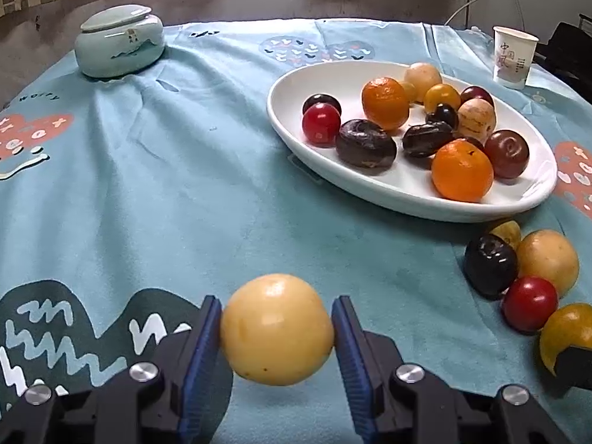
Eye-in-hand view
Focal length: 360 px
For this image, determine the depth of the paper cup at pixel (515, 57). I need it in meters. Approx. 0.397 m.
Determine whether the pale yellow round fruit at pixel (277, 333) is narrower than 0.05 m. Yes.
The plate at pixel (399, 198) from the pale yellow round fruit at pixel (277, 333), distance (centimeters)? Approx. 12.3 cm.
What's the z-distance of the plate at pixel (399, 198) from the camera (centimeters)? Approx. 19.4 cm.
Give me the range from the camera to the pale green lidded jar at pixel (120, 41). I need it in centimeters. Approx. 41.3 cm.
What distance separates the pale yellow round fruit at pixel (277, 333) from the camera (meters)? Approx. 0.102 m.
